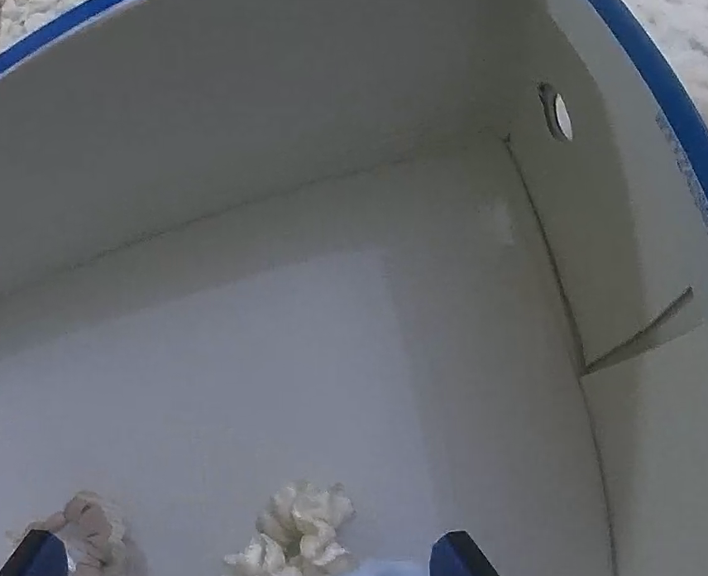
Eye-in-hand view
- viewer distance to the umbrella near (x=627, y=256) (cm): Umbrella not found.
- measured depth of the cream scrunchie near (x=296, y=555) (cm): 14.5
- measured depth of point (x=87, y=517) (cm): 18.0
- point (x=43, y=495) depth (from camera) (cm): 20.4
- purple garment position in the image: Purple garment not found.
